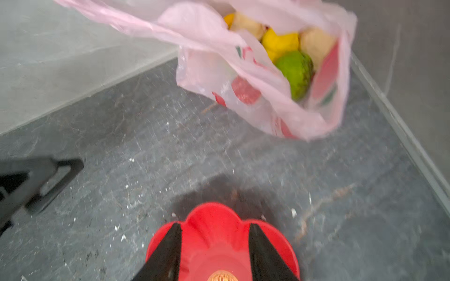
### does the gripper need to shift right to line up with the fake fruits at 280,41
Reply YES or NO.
YES.

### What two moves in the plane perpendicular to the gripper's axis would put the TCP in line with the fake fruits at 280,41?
Right 11.3cm, up 10.8cm.

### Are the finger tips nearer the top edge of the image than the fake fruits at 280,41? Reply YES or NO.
NO.

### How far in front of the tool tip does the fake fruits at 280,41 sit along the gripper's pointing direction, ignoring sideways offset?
Roughly 24.5cm.

